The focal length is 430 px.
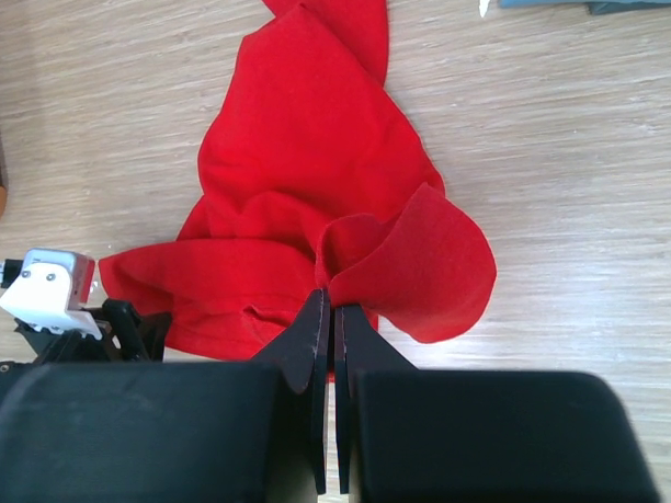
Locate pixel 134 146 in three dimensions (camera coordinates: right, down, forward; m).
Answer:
(-0.232, -0.121, 0.494)

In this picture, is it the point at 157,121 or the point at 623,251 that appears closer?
the point at 623,251

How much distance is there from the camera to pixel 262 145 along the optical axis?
422 mm

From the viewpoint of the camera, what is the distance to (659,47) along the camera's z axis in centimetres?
33.4

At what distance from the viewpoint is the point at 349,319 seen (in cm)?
11.1

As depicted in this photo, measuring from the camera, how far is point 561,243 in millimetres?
364

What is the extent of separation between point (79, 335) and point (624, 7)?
0.510 meters

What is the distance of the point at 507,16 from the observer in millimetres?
366

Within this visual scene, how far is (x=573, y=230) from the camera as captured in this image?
0.361 metres

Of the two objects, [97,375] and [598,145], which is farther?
[598,145]

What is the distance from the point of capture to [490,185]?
14.93 inches

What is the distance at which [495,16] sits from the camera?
0.369 metres

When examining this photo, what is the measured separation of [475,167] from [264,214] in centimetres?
20.3

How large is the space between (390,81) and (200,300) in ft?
0.962

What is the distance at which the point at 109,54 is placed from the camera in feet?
1.627

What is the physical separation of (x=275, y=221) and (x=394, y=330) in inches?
6.15

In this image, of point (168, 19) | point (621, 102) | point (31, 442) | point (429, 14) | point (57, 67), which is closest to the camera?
point (31, 442)

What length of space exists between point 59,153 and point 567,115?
0.563 meters

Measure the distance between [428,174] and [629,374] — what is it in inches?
9.43

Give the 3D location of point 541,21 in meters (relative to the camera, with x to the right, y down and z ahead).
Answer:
(0.175, -0.196, 0.358)

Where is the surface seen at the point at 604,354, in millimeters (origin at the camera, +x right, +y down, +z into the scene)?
(229, 88, 359)

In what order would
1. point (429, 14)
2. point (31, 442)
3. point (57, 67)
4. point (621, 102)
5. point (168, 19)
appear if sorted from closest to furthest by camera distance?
point (31, 442) → point (621, 102) → point (429, 14) → point (168, 19) → point (57, 67)

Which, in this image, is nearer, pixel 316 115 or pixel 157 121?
pixel 316 115
